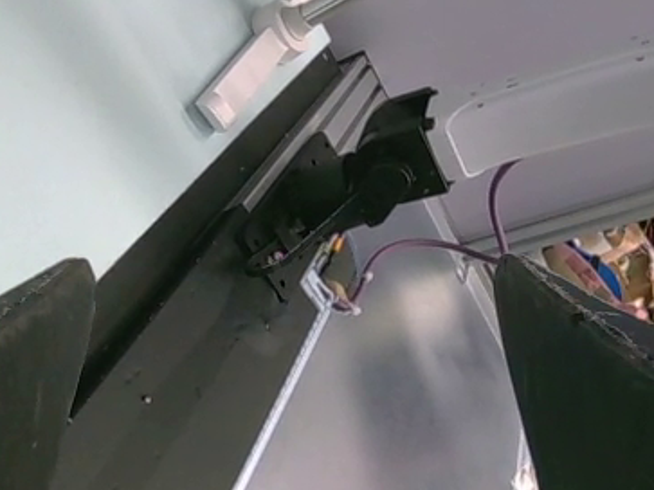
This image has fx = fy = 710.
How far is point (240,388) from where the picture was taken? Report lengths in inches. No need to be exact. 20 in from the camera.
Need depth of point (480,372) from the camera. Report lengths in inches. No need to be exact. I'd estimate 35 in.
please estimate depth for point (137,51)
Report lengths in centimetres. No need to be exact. 50 cm from the camera.
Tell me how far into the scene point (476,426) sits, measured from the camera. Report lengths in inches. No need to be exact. That's 33 in.
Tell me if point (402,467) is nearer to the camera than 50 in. Yes
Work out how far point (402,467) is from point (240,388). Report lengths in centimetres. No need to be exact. It's about 23 cm.
